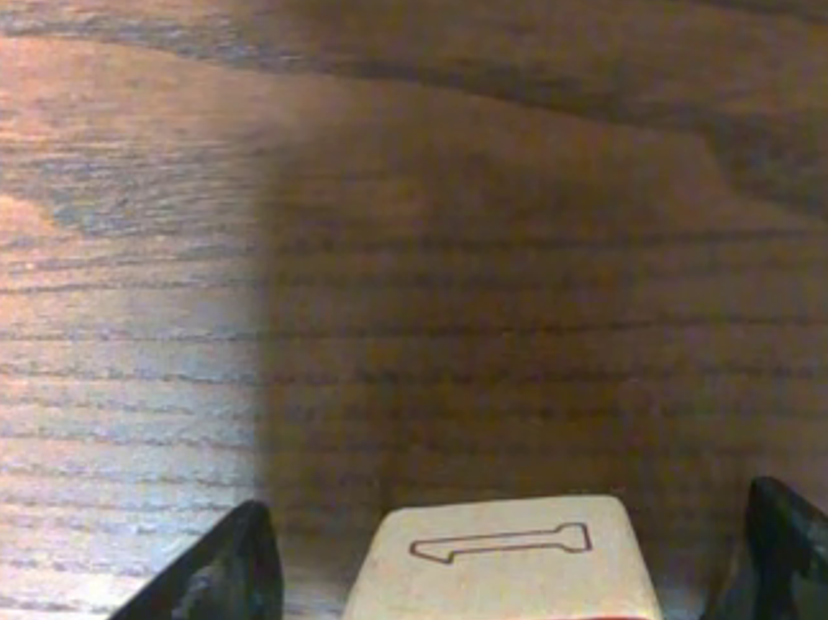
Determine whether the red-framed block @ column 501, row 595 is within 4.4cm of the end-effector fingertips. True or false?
true

